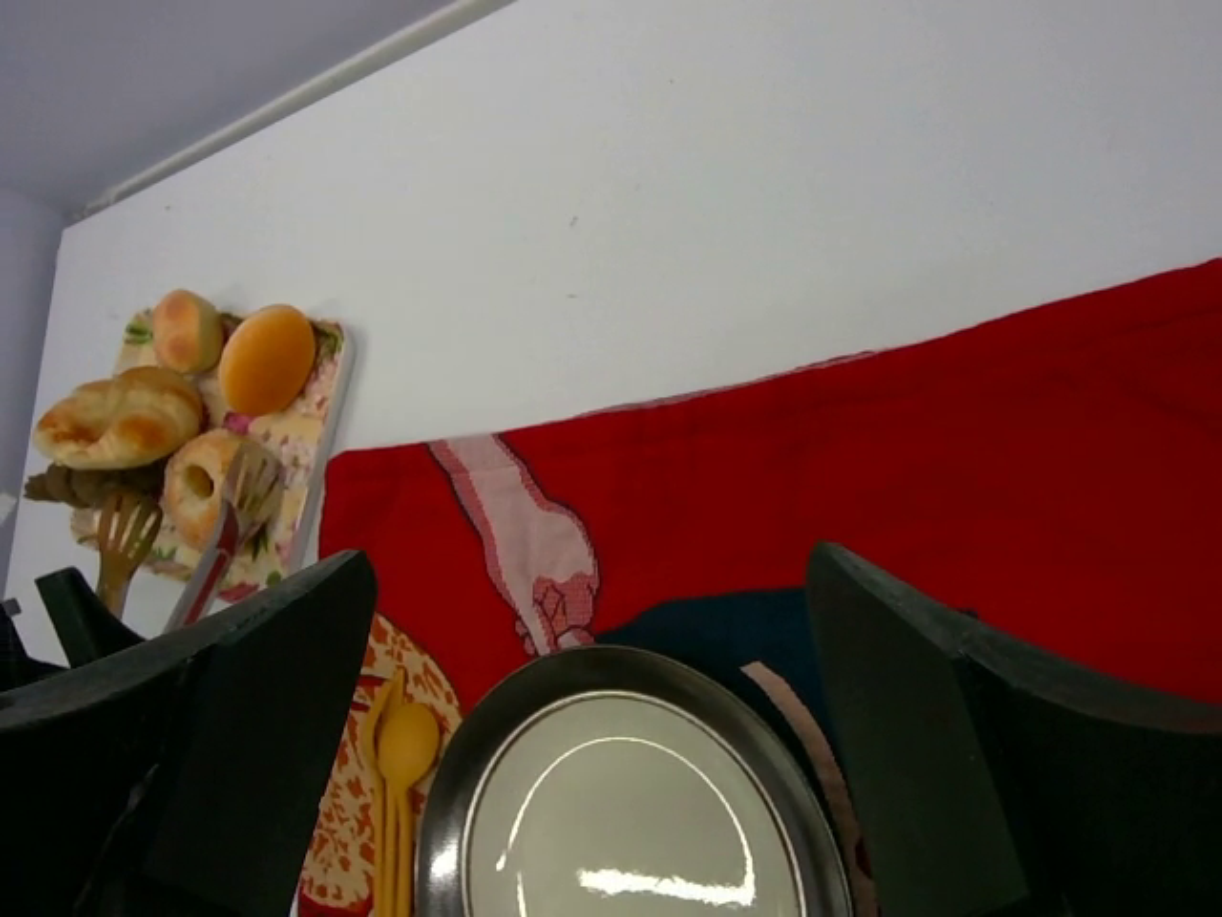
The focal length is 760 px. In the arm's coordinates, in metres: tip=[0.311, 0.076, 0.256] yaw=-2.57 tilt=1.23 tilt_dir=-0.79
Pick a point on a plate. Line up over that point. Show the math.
Plate: pixel (608, 784)
Spot straight below the gripper: (851, 634)
Error right in the picture ~ -0.122 m
Error up in the picture ~ -0.067 m
Picture right, in the arm's axes = (cos(yaw), sin(yaw)) = (cos(-2.57), sin(-2.57)) = (-0.841, -0.541)
Picture up, in the arm's axes = (-sin(yaw), cos(yaw)) = (0.541, -0.841)
Move = error right * picture right + error up * picture up = -0.122 * (-0.841, -0.541) + (-0.067) * (0.541, -0.841) = (0.066, 0.122) m
Goal = tip + move = (0.311, 0.076) + (0.066, 0.122) = (0.377, 0.198) m
Length of the move = sqrt(0.066**2 + 0.122**2) = 0.139 m
Lined up to begin with (within 0.02 m)? 0.139 >= 0.02, so no
